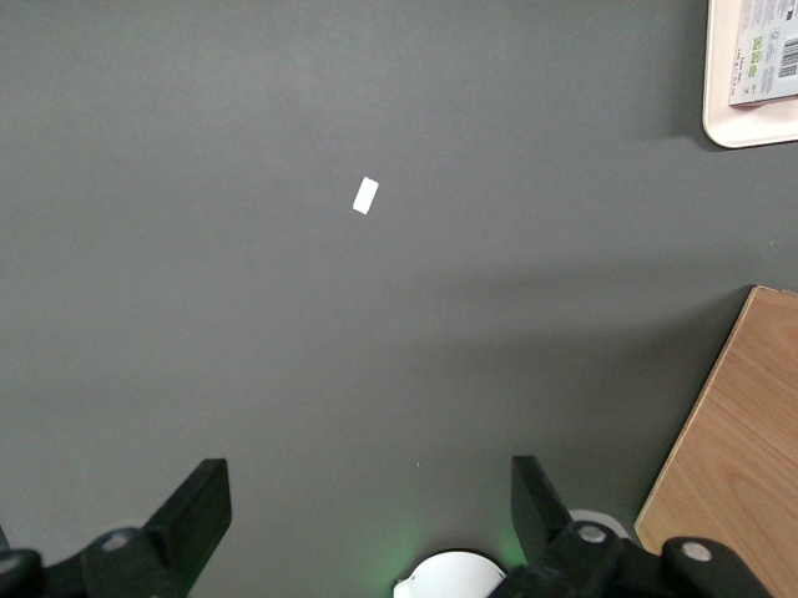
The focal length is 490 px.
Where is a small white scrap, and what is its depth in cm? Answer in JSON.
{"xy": [367, 192], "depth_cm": 53.0}
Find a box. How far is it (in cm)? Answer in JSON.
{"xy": [766, 59], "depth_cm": 44.0}
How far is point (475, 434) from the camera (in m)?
0.61
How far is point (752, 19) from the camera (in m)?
0.45
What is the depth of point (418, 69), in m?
0.49
